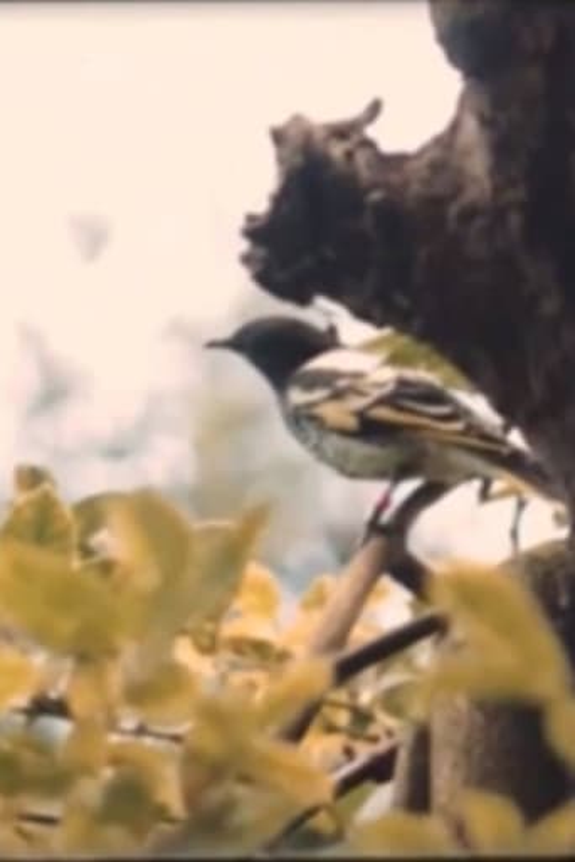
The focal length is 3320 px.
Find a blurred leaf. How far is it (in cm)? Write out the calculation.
Pixel: (416, 357)
Opposite edges: (370, 338), (474, 387)
Size in pixels = sqrt((474 - 370)**2 + (387 - 338)**2) = 115 px
True size ~ 6.9 cm
Depth = focal length * true size / size in pixels = 3320 * 6.9 / 115 = 199.2 cm
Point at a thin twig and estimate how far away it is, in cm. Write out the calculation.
Pixel: (362, 587)
Opposite edges: (281, 735), (426, 483)
Size in pixels = sqrt((426 - 281)**2 + (735 - 483)**2) = 291 px
True size ~ 16.1 cm
Depth = focal length * true size / size in pixels = 3320 * 16.1 / 291 = 183.7 cm
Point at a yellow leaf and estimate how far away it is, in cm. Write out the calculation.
Pixel: (222, 562)
Opposite edges: (195, 619), (251, 509)
Size in pixels = sqrt((251 - 195)**2 + (619 - 509)**2) = 123 px
True size ~ 5.0 cm
Depth = focal length * true size / size in pixels = 3320 * 5.0 / 123 = 135.0 cm
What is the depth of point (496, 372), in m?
1.817
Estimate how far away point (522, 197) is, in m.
1.768
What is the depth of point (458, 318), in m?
1.807
